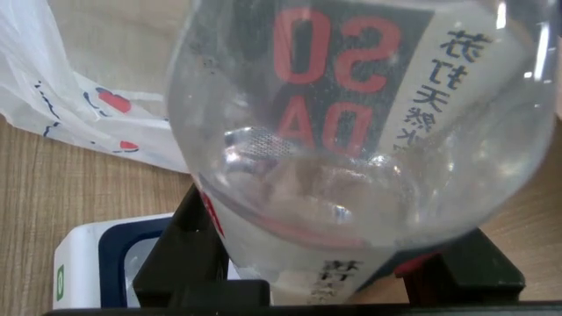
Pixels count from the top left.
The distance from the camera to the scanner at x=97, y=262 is 15 cm.
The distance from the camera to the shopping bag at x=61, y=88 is 14 cm.
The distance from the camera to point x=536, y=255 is 28 cm.
